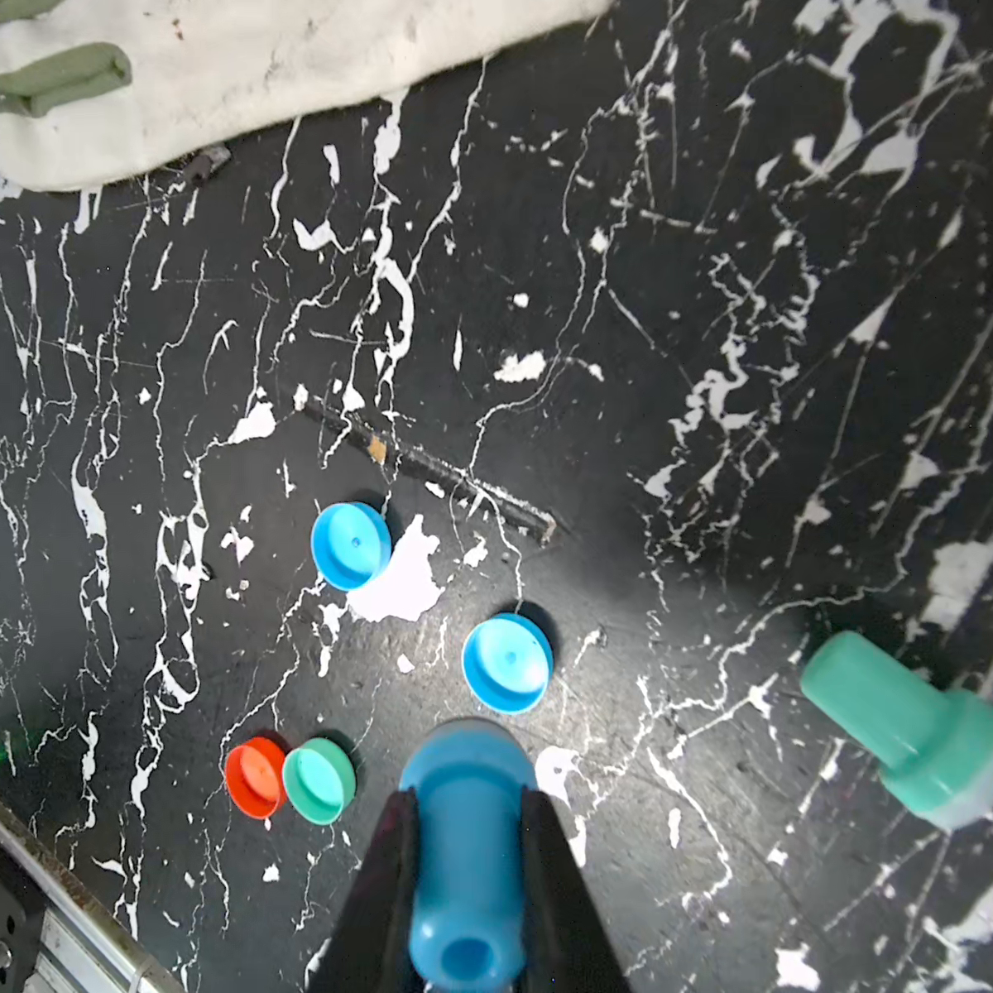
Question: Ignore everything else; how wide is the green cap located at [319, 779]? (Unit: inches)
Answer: approximately 1.1 in

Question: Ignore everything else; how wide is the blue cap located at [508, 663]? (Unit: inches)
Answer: approximately 1.1 in

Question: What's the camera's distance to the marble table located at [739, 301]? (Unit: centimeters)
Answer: approximately 13.4 cm

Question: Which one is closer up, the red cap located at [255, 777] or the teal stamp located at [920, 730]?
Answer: the teal stamp

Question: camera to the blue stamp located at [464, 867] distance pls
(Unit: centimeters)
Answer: approximately 7.6 cm

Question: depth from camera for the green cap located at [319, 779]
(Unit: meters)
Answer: approximately 0.200 m

